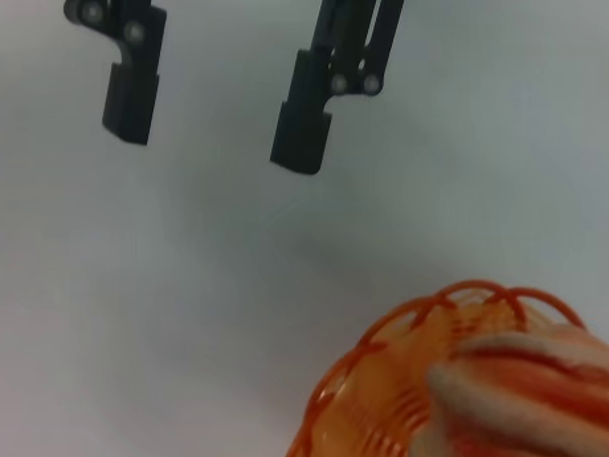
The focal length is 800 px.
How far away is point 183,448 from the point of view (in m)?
0.274

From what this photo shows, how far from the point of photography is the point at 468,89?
0.345m

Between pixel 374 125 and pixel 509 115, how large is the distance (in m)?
0.063

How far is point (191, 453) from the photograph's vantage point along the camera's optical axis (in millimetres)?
274

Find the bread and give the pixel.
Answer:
[556, 435]

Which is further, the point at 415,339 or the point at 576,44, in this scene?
the point at 576,44

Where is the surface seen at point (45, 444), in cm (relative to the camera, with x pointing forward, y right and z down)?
(26.6, -8.2, 6.9)

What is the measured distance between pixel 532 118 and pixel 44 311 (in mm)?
214

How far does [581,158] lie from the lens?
34.7cm

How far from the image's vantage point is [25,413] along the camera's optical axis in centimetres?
26.7

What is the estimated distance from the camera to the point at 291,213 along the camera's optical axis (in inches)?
12.16

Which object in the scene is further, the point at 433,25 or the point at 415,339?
the point at 433,25

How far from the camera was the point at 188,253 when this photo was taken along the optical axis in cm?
29.5

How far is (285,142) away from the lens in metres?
0.204

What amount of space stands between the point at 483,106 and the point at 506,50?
0.033 m

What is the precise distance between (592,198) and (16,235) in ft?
0.757

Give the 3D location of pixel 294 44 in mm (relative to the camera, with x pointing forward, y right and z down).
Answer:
(333, -4, -77)

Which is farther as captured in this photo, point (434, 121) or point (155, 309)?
point (434, 121)

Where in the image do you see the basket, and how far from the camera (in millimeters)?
(351, 423), 258 millimeters
